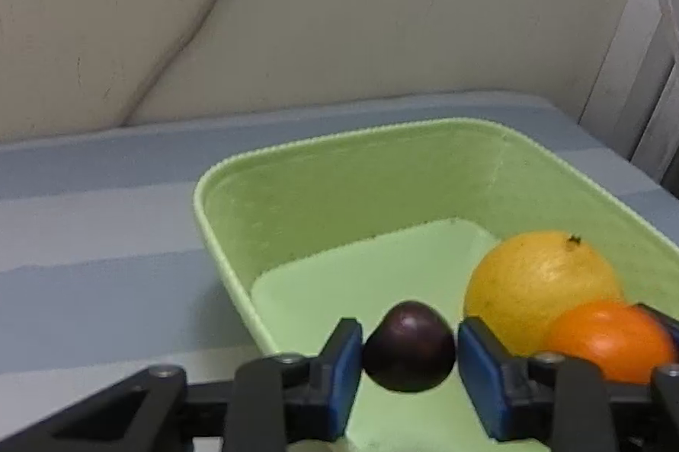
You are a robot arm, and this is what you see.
Operator: Looking through the camera, which side of the yellow fruit near (546, 272) does the dark plum near (411, 348) sit on, left or right?
Robot: Left
Operator: To shift a zoomed-in viewing window from the orange tomato near (618, 337) over to the dark plum near (411, 348), would the window move left or right?
Robot: Left
